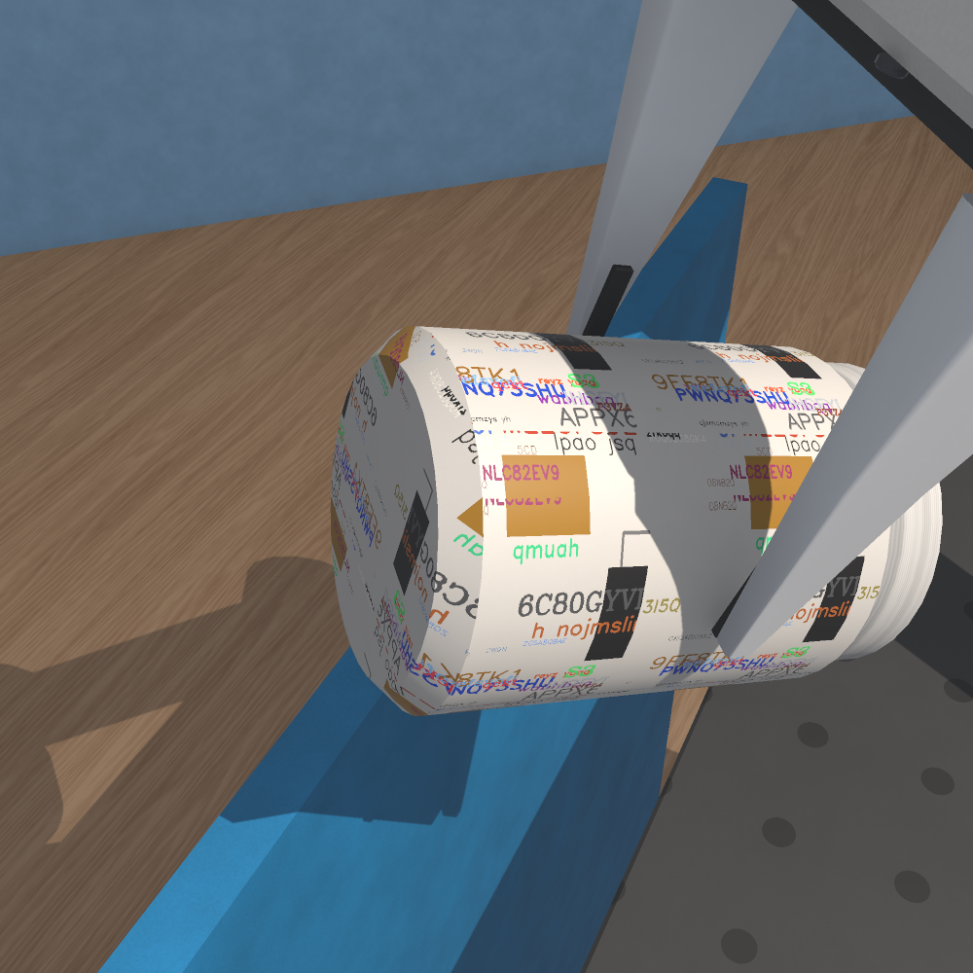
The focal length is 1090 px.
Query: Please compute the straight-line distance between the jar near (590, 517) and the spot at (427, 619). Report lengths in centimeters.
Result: 3.5 cm or so.
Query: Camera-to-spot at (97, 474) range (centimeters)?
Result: Close to 182.1 cm.
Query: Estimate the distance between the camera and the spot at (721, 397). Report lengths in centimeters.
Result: I'd say 21.9 cm.
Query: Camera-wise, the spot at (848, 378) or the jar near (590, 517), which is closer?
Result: The jar near (590, 517) is nearer.
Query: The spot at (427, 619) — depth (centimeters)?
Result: I'd say 19.7 cm.
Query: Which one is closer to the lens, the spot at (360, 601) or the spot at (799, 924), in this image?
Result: The spot at (360, 601) sits closer.
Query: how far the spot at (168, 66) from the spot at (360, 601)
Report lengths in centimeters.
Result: I get 225.7 cm.
